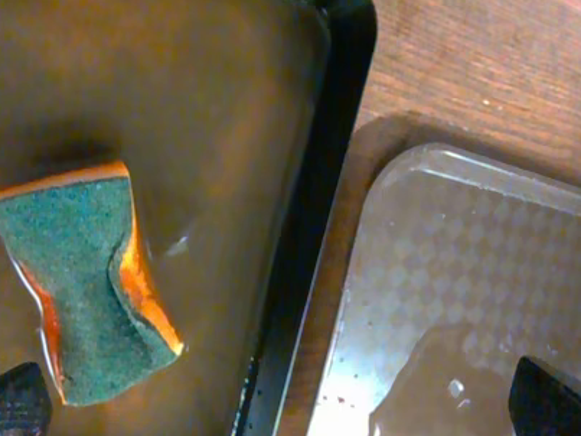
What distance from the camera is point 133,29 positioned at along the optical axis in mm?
209

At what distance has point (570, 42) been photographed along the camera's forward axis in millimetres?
322

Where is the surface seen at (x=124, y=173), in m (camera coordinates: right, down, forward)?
(-0.069, -0.018, 0.193)

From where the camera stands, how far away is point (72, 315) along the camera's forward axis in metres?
0.19

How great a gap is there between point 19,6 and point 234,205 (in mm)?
126

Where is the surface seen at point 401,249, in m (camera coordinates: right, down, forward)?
(0.067, 0.019, 0.286)

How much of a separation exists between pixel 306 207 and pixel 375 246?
61mm

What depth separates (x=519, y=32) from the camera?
0.30 m

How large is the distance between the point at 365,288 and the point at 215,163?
116mm

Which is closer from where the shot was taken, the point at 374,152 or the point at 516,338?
the point at 374,152

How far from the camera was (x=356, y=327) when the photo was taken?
0.28 meters

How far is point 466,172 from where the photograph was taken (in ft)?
0.97

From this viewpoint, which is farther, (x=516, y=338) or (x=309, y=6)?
(x=516, y=338)

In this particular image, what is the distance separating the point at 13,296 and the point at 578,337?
0.39 meters

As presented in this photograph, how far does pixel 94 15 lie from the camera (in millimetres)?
202

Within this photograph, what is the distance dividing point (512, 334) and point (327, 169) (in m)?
0.21

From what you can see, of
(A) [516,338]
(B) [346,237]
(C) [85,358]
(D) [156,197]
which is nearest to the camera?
(C) [85,358]

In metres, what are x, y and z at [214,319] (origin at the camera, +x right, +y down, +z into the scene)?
(-0.040, 0.053, 0.243)

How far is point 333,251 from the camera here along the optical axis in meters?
0.27

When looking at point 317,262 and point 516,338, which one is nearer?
point 317,262

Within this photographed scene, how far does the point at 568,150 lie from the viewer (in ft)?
1.10

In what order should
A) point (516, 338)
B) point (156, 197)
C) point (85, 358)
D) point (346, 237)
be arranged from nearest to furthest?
1. point (85, 358)
2. point (156, 197)
3. point (346, 237)
4. point (516, 338)

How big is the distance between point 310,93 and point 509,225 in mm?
171
